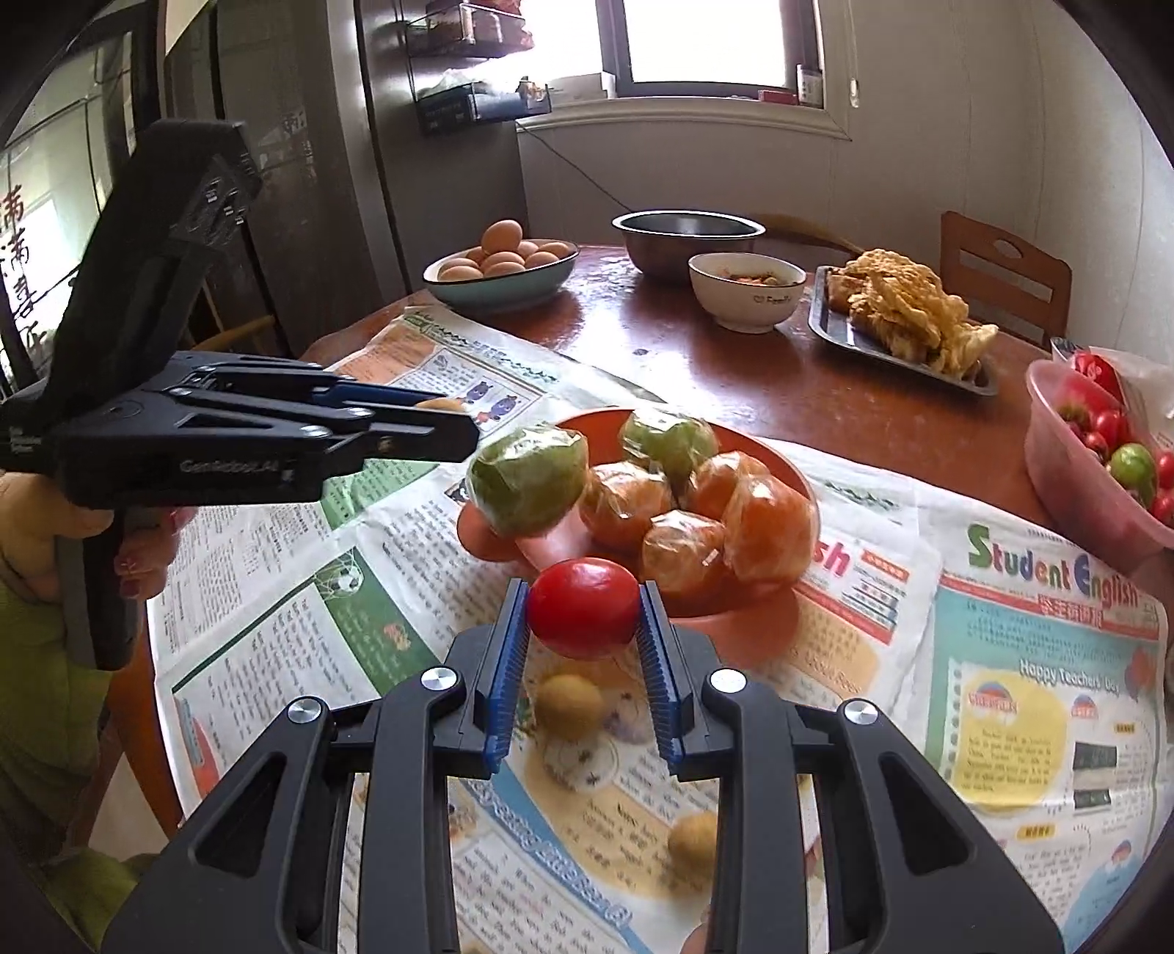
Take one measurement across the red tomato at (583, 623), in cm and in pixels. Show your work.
Real size ≈ 2.6 cm
Opposite edges: (583, 558), (583, 659)
Apparent size = 659 - 558 = 101 px
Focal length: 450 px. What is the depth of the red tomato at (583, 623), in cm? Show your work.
Depth = focal length · real size / apparent size = 450 · 2.6 / 101 = 11.6 cm
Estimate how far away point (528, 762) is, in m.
0.150
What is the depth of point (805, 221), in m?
0.931
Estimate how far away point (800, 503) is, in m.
0.156
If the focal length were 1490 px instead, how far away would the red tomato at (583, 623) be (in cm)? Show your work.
Depth = focal length · real size / apparent size = 1490 · 2.6 / 101 = 38.4 cm
